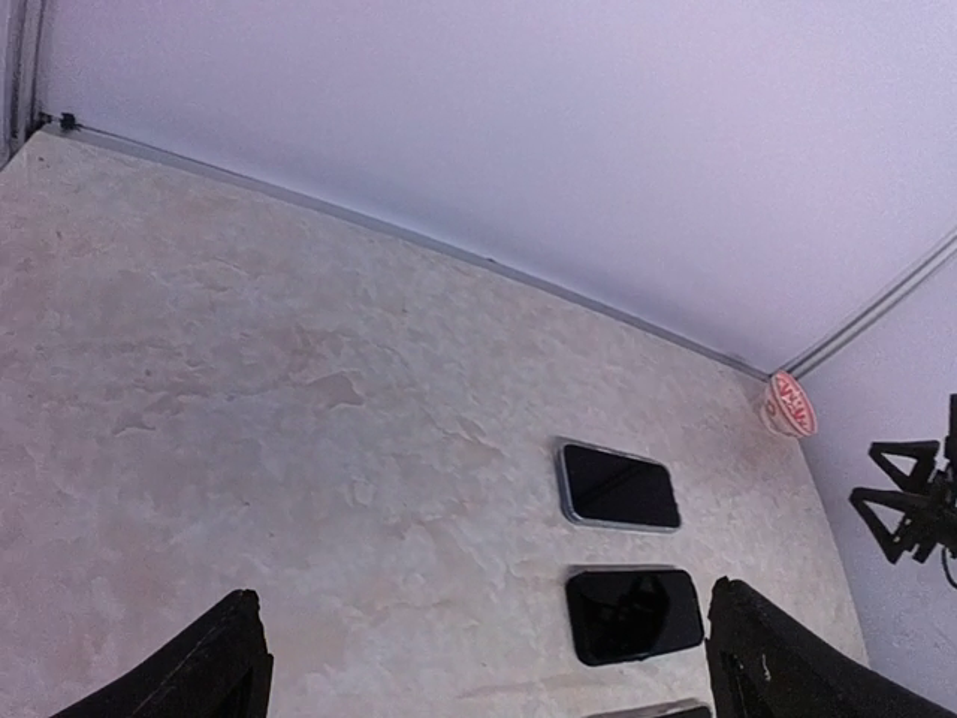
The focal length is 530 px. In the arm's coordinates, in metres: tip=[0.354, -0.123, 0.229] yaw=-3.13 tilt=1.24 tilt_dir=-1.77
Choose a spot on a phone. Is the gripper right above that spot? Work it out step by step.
Phone: pixel (613, 489)
Going straight down, the gripper lands at: (271, 685)
Offset right in the picture ≈ 0.266 m
Offset up in the picture ≈ 0.189 m
Picture right, in the arm's axes = (cos(yaw), sin(yaw)) = (cos(-3.13), sin(-3.13)) = (-1.000, -0.012)
Picture up, in the arm's axes = (-sin(yaw), cos(yaw)) = (0.012, -1.000)
Move = offset right × picture right + offset up × picture up = 0.266 × (-1.000, -0.012) + 0.189 × (0.012, -1.000) = (-0.264, -0.192) m
Goal = tip + move = (0.354, -0.123) + (-0.264, -0.192) = (0.090, -0.315) m
Distance to move = √((-0.264)² + (-0.192)²) = 0.326 m
Lined up (within 0.02 m)? 0.326 ≥ 0.02, so no
